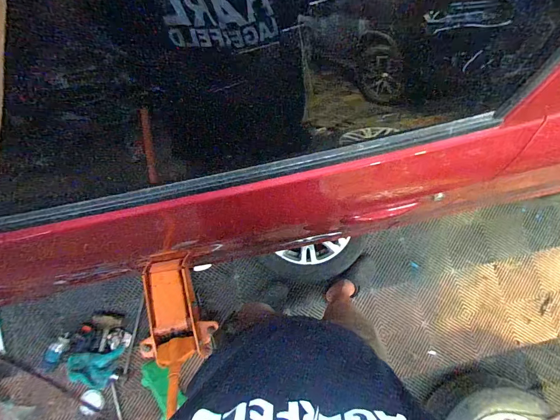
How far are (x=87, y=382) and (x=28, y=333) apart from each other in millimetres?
331

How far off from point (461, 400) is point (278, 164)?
148.7 cm

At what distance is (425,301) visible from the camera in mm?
1578

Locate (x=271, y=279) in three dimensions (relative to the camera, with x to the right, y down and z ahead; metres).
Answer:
(-0.038, 0.318, 1.518)

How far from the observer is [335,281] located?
1.441m

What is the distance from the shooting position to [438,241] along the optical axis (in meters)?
1.597

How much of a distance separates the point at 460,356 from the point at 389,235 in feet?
2.094

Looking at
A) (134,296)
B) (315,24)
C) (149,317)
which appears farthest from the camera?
(134,296)

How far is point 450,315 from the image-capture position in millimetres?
1571

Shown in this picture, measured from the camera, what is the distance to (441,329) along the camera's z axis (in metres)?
1.558

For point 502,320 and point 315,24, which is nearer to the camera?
point 315,24

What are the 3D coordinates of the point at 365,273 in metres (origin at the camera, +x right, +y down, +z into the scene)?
(0.402, 0.298, 1.557)

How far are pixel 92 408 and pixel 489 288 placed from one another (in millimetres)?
1903

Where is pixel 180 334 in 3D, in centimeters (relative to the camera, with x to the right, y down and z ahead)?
(-43.0, 53.7, 142.3)

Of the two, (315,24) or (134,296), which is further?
(134,296)

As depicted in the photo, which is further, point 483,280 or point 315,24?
point 483,280

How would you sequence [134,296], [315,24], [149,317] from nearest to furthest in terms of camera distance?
[315,24] < [149,317] < [134,296]

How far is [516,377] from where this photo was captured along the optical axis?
1.437m

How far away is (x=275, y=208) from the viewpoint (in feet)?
4.957

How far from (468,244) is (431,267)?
0.212 m

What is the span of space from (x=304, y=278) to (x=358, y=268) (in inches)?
11.10

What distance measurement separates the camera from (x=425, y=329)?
5.106 ft

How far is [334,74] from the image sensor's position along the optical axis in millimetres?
531
